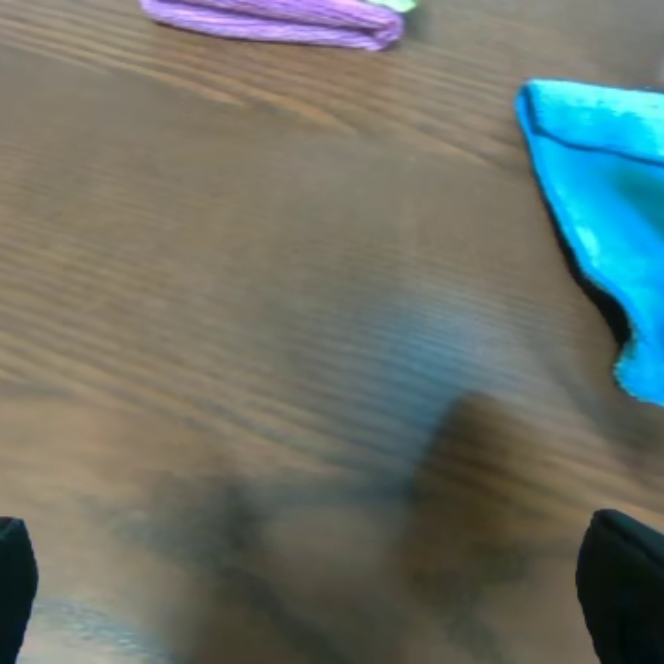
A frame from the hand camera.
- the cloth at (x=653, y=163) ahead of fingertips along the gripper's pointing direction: 10 inches
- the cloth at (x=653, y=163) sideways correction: 7 inches right
